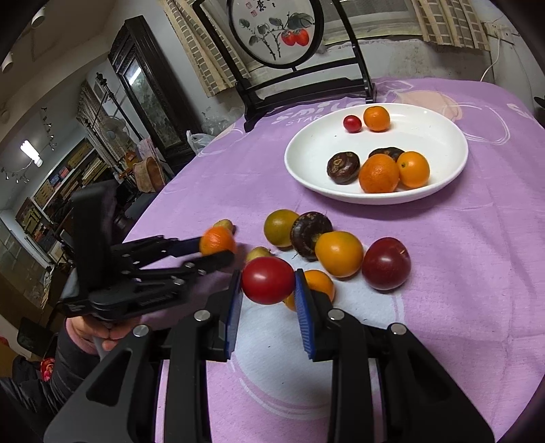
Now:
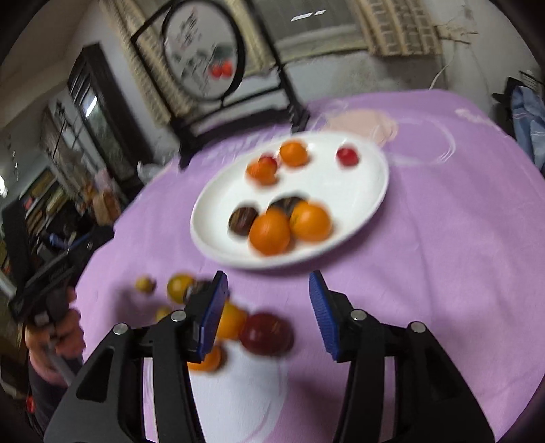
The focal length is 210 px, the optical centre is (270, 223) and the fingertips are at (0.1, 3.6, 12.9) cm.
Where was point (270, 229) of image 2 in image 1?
[385, 167]
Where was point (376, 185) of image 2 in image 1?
[458, 150]
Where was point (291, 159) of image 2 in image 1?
[375, 122]
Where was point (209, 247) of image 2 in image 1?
[315, 186]
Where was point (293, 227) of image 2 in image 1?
[400, 170]
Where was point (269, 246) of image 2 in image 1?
[386, 182]
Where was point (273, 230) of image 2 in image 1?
[388, 169]
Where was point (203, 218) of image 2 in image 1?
[296, 164]
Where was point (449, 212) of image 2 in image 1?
[512, 181]
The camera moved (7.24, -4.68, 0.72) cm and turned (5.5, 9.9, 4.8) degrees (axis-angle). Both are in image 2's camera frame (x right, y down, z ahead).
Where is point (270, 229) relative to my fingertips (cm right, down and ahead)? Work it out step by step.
Same point in image 1: (385, 167)
Lens distortion: too large to triangulate
Depth by eye ~ 18.1 cm
Right of the camera = (x - centre x) * depth / focal length = (270 - 270) * 18.1 / 210 = 0.0 cm
Down from the camera = (y - centre y) * depth / focal length = (229 - 223) * 18.1 / 210 = 0.5 cm
Offset = (right, down, depth) - fingertips = (0.0, 0.5, 18.1) - (0.1, 3.6, 12.9) = (-0.1, -3.1, 5.2) cm
Between the fingers? no
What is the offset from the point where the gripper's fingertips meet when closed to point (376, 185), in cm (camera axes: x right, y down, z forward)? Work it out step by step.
Same point in image 1: (458, 150)
Lens distortion: too large to triangulate
Depth by eye ~ 20.0 cm
Right of the camera ~ 11.3 cm
Down from the camera ~ -3.9 cm
Offset = (right, down, depth) - fingertips = (11.3, -3.9, 20.0) - (0.1, 3.6, 12.9) = (11.2, -7.5, 7.1) cm
Between the fingers? no
